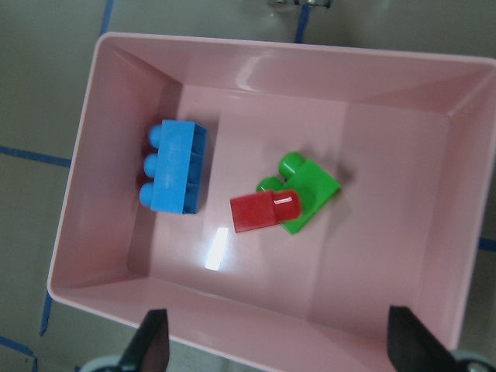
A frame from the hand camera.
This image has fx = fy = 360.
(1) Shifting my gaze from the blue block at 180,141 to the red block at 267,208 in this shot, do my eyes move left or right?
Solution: right
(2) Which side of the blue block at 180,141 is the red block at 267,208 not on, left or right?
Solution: left
